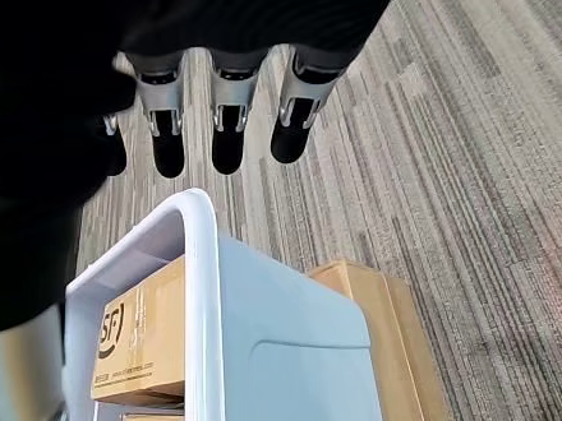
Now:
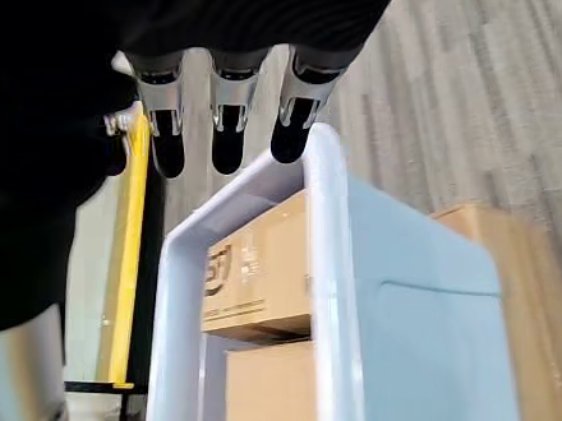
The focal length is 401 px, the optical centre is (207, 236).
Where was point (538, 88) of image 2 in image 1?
[396, 161]
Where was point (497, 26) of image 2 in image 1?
[364, 107]
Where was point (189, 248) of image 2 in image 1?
[86, 303]
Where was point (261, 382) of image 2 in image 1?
out of view
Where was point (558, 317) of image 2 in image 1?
[422, 363]
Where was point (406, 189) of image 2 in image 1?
[297, 245]
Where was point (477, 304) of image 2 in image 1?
[348, 356]
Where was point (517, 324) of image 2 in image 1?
[386, 373]
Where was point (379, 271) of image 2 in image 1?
[254, 330]
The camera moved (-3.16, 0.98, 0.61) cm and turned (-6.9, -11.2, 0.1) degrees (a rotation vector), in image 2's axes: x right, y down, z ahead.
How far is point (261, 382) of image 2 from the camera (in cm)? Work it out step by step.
Same point in image 1: out of view, so can't triangulate
Depth by eye ≈ 45.0 cm
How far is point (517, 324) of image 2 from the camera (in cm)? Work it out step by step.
Same point in image 1: (386, 373)
Lens distortion: small
Without the rotation = (386, 373) rotated by (6.9, 11.2, -0.1) degrees = (482, 333)
Shift in x = 482 - 517 = -35 px
Pixels from centre = 482 - 207 = 275 px
Depth = (focal length × move right - pixels from centre × move ahead) / shift = (401 × (-3.16) - 275 × 0.61) / (-35) = (-1267.16 - 167.75) / (-35) = -1434.91 / (-35) = 41.0 cm
